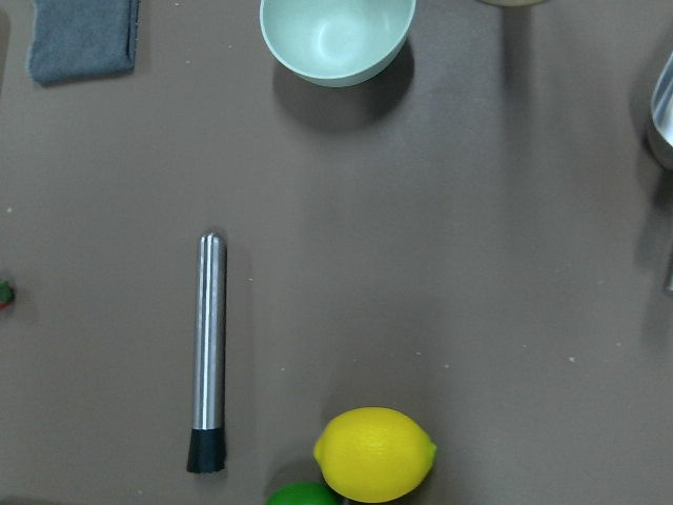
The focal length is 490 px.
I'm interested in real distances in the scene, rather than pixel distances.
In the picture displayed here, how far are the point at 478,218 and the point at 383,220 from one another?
8.2cm

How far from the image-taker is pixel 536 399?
38.6cm

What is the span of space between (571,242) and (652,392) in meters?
0.128

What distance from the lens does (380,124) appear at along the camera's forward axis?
44.4cm

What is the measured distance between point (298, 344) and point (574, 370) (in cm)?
22.7

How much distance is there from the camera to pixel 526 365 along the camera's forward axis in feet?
1.282

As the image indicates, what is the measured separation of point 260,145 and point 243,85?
0.066 metres

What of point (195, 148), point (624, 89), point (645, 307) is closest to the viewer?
point (645, 307)

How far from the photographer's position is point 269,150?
18.21 inches

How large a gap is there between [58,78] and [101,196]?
0.467 ft

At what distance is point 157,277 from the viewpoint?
46.7 centimetres

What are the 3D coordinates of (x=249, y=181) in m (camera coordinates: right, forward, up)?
(-0.084, 0.462, 0.066)

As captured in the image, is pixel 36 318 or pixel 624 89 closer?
pixel 624 89

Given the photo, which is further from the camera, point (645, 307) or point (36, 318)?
point (36, 318)

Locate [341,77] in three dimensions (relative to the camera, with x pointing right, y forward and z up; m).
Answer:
(0.003, 0.403, 0.144)

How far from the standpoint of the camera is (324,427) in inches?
16.33

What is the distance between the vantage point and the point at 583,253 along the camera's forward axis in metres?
0.394

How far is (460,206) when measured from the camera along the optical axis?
41.9 centimetres

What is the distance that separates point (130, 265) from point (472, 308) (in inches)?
12.73

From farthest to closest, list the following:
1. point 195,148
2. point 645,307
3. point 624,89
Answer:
point 195,148 → point 624,89 → point 645,307

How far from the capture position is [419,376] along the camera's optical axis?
15.98 inches

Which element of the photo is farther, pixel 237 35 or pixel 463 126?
pixel 237 35

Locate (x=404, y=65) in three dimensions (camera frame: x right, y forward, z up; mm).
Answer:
(61, 448, 171)
